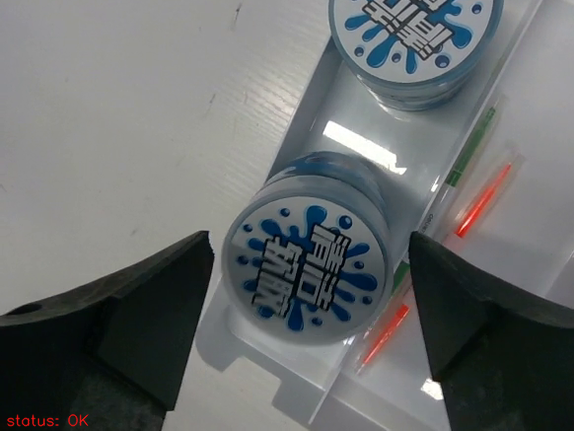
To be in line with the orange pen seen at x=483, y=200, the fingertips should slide 8.9 centimeters to the right.
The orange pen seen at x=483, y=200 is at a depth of 20.3 centimeters.
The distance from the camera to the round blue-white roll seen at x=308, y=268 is 14.0 centimeters.
